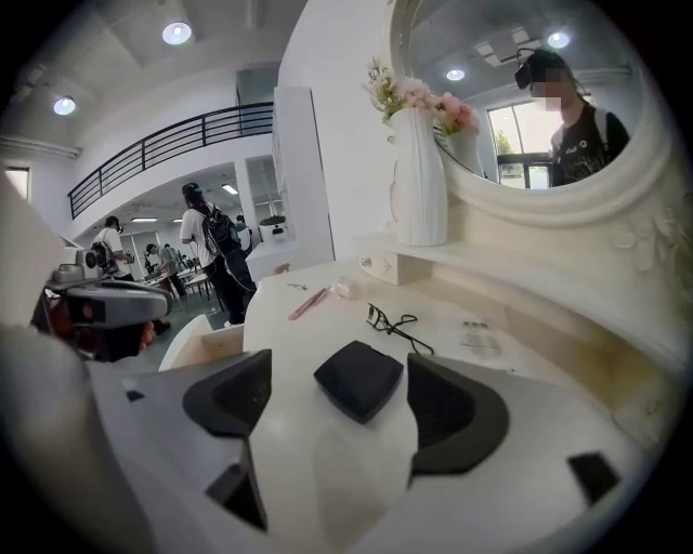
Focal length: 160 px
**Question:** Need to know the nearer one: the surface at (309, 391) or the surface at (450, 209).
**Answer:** the surface at (309, 391)

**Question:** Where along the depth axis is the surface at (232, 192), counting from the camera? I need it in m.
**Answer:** 3.269 m

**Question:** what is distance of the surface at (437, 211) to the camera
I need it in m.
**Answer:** 0.231 m

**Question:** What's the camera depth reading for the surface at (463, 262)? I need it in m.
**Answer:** 0.185 m

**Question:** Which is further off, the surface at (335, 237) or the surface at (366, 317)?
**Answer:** the surface at (335, 237)

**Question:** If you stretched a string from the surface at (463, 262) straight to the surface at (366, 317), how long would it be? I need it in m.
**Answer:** 0.161 m

